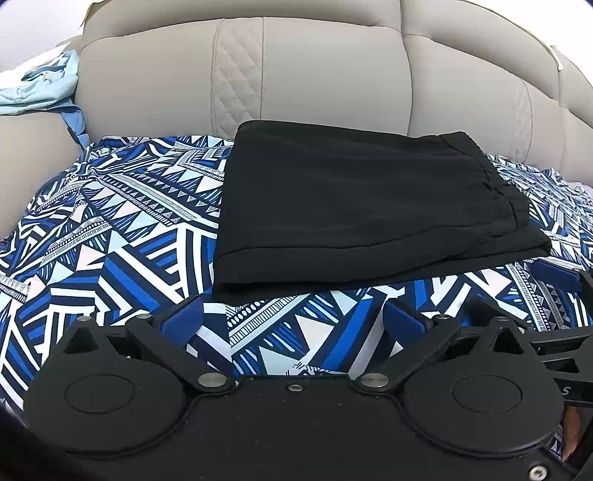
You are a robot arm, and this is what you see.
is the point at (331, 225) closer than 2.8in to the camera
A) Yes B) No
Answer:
B
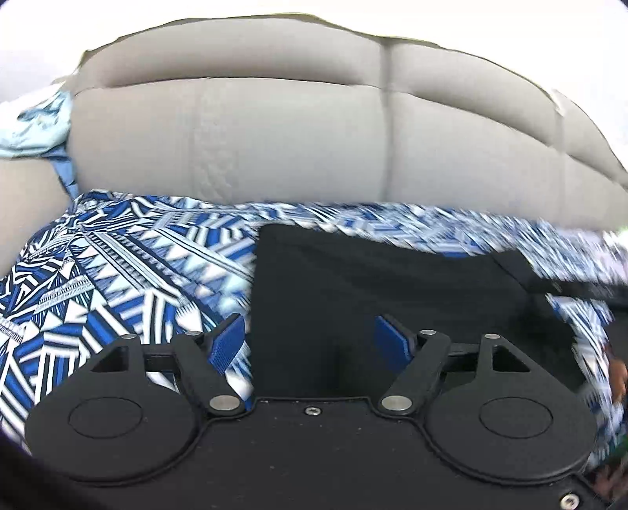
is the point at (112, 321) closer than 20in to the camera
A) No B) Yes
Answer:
B
